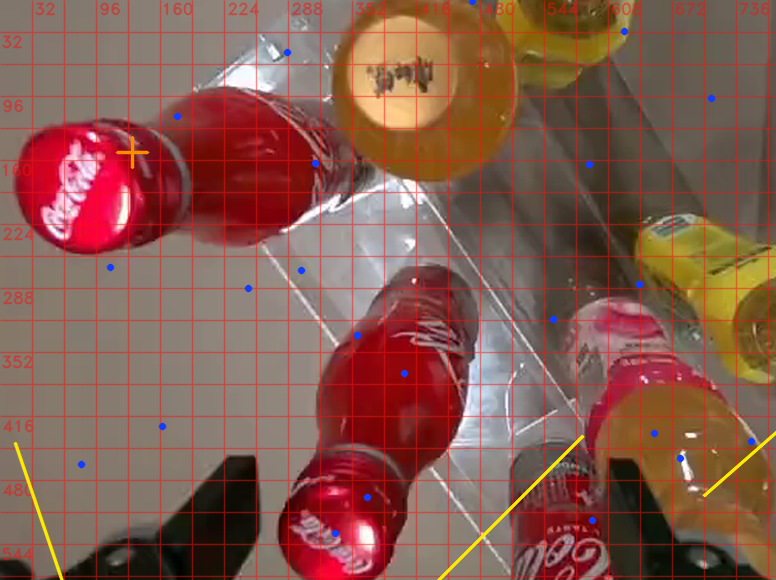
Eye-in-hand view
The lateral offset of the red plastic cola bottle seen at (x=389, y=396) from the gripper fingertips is 1.5 centimeters left.
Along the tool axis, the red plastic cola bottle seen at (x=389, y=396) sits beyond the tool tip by 2.4 centimeters.
